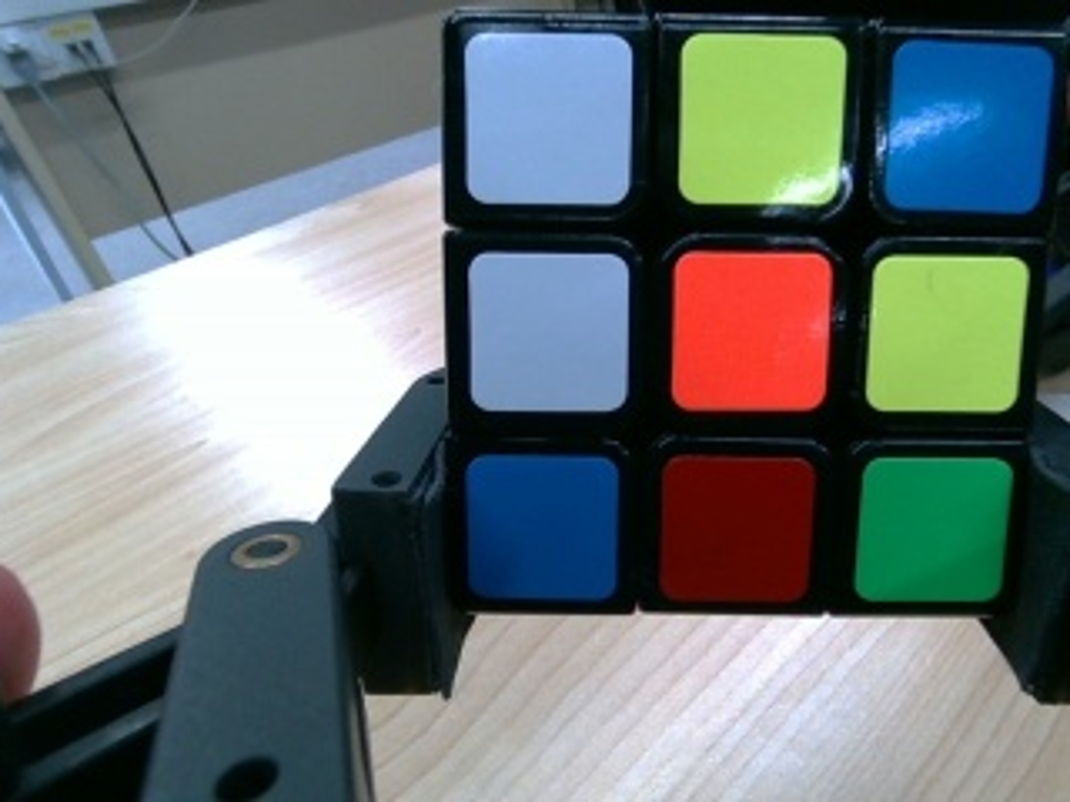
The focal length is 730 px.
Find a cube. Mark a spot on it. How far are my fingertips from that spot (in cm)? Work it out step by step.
Where the fingertips would meet: pixel (695, 413), depth ≈ 11.2 cm
Cube: pixel (743, 329), depth ≈ 7.5 cm
Ahead = object depth - fingertip depth = 7.5 - 11.2 = -3.7 cm
Right of the fingertips ≈ 0.2 cm
Down from the fingertips ≈ -0.9 cm
Distance = √(ahead² + right² + down²) = √((-3.7)² + 0.2² + (-0.9)²) = 3.8 cm
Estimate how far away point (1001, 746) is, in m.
0.16
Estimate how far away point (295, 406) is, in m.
0.29
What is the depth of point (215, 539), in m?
0.24
